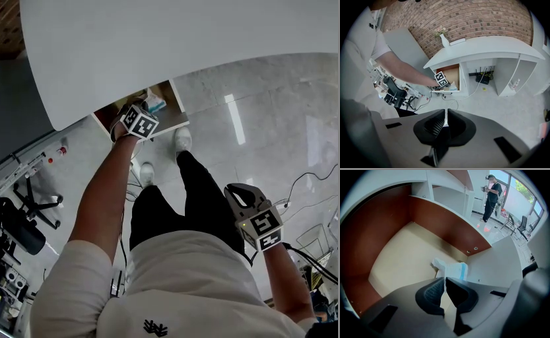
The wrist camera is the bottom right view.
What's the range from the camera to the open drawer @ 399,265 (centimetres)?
12.4 cm
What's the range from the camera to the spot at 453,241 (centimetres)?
16.9 cm
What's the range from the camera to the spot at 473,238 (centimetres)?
12.4 cm
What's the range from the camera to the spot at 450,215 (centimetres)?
9.9 cm
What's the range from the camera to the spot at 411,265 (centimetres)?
14.0 cm
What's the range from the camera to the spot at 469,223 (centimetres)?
9.8 cm
